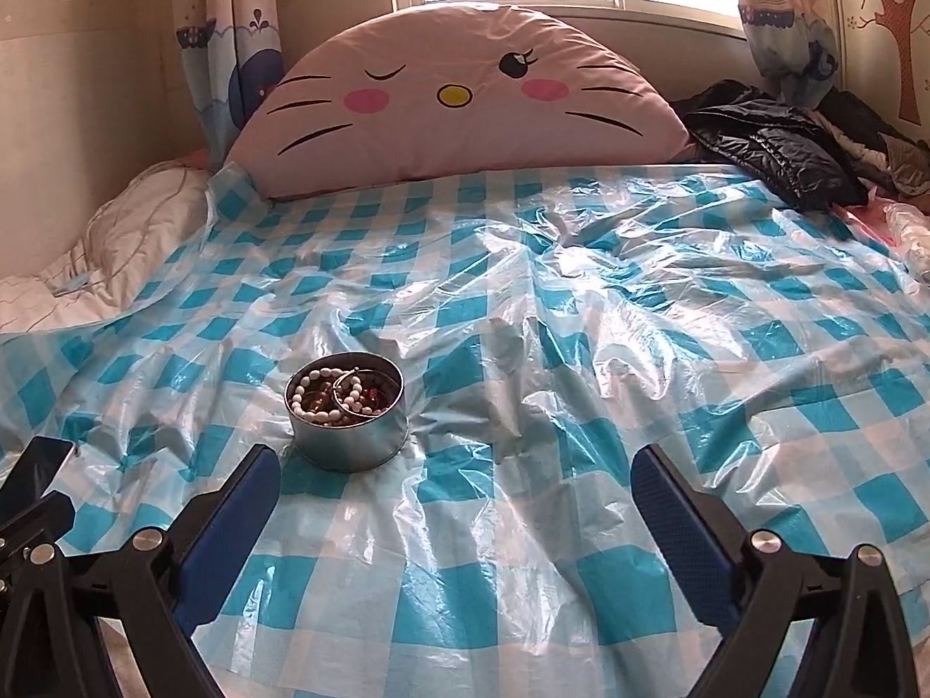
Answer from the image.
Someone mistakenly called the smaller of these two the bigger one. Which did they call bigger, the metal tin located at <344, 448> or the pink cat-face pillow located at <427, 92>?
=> the metal tin
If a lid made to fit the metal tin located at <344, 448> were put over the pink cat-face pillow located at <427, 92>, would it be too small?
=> yes
